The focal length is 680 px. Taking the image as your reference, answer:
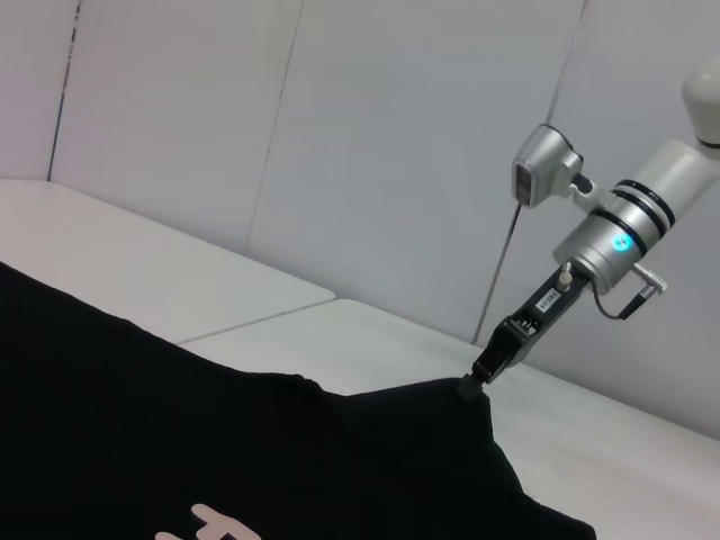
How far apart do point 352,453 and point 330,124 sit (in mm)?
521

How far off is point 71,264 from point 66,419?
1.132 feet

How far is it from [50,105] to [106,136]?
0.301 ft

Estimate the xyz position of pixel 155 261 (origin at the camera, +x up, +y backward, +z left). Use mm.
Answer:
(14, -838, 240)

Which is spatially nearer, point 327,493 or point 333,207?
point 327,493

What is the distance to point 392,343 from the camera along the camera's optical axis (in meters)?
0.773

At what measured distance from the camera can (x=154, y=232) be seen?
97.7cm

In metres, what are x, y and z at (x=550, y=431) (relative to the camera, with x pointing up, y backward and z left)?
(-0.148, -0.644, -0.185)

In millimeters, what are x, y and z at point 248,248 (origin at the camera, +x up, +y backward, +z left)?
(35, -963, 147)

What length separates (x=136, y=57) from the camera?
0.984m

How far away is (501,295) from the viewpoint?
2.716ft

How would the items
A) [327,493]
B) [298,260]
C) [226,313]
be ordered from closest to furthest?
[327,493], [226,313], [298,260]

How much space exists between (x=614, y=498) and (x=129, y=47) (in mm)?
847

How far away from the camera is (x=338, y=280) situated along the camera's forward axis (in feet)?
3.003

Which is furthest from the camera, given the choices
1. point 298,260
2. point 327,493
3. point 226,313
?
point 298,260

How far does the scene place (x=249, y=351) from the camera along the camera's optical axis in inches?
25.29

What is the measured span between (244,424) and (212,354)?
0.140 metres

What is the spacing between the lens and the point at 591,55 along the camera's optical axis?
76.1 centimetres

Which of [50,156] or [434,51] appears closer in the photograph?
[434,51]

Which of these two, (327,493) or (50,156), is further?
(50,156)

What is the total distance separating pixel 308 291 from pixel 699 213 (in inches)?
18.12

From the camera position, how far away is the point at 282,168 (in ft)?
3.035

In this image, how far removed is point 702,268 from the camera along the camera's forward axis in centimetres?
74.3
